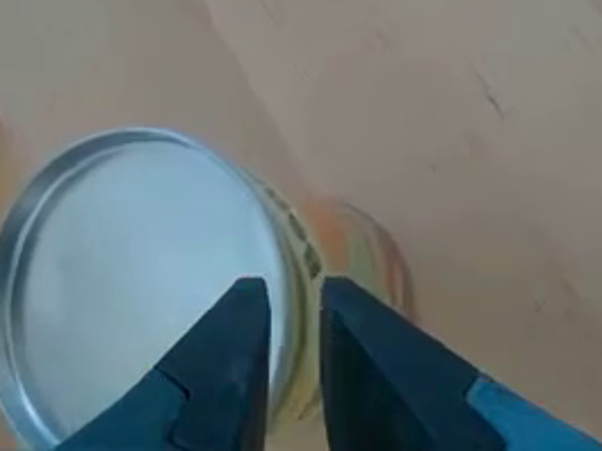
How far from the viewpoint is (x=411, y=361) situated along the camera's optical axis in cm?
7.9

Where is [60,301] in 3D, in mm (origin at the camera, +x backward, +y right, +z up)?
(-143, -48, -15)

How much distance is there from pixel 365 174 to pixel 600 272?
0.07m

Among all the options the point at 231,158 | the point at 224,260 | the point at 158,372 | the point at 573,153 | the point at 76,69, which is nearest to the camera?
the point at 158,372

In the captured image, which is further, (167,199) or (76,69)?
(76,69)

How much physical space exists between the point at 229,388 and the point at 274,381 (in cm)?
4.9

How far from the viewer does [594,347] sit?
0.20 meters

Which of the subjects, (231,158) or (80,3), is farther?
(80,3)

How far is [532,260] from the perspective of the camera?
8.15 inches

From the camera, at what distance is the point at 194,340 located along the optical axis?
8.1 centimetres

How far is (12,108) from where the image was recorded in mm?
276

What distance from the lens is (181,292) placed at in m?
0.13

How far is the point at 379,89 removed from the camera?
0.739ft

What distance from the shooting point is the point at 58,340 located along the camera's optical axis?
142mm

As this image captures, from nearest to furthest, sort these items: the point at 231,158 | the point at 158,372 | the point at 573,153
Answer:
the point at 158,372, the point at 573,153, the point at 231,158

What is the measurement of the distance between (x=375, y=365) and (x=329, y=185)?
0.15 meters

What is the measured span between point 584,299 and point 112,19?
18.1 centimetres

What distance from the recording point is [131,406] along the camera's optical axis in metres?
0.07

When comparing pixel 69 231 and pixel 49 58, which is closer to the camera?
pixel 69 231

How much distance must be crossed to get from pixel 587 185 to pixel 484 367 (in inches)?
2.20

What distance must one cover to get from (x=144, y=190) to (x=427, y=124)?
10.8 cm

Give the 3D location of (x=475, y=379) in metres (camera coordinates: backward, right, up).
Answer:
(-0.076, 0.017, -0.015)

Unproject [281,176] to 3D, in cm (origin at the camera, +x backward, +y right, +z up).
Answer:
(-23.4, -0.7, 1.6)
